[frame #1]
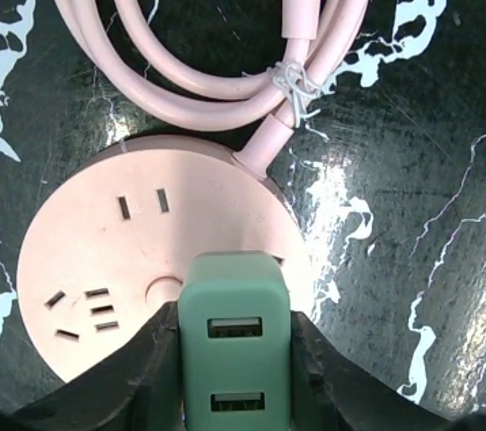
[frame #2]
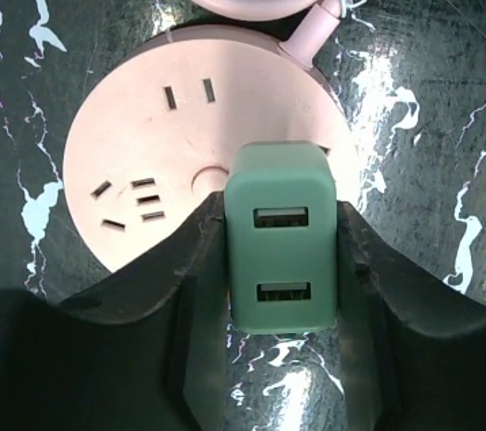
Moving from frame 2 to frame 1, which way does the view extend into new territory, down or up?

up

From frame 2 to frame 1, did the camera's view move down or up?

up

